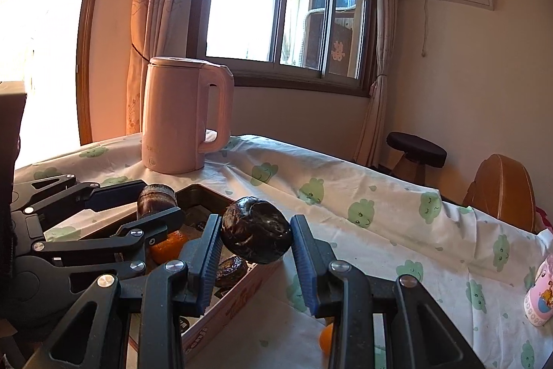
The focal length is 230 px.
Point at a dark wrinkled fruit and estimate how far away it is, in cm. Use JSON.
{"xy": [255, 232], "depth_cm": 10.0}
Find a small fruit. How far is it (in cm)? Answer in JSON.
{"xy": [166, 251], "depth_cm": 21.4}
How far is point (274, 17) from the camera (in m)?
1.32
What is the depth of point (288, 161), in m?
0.43
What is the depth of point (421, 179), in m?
1.71
